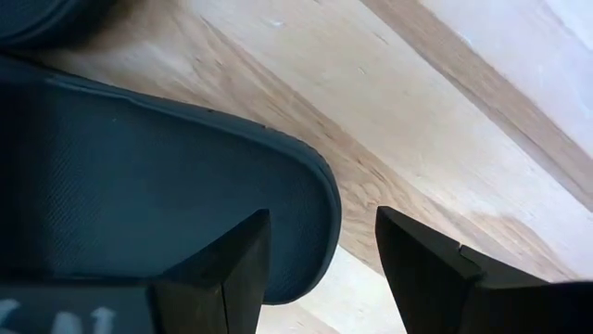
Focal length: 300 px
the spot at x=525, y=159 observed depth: 149 mm
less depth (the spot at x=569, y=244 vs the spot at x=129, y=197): the spot at x=129, y=197
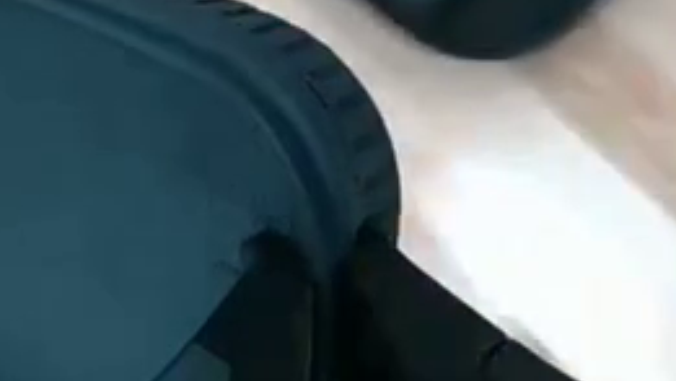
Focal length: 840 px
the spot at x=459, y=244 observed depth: 461 mm
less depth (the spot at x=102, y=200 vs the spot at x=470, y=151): the spot at x=102, y=200
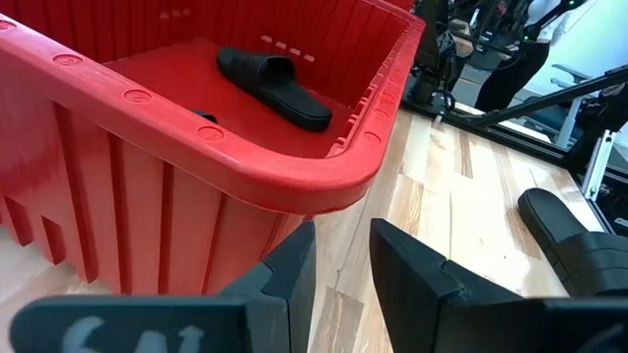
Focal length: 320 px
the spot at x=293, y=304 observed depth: 61 mm
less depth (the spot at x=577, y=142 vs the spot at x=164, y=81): the spot at x=164, y=81
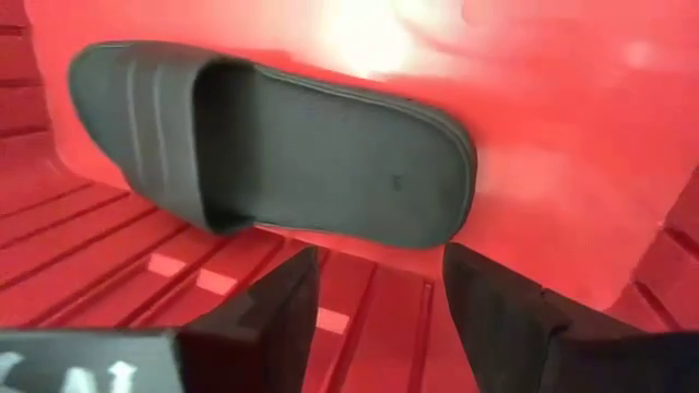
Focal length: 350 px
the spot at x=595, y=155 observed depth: 175 mm
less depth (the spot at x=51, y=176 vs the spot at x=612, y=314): the spot at x=612, y=314
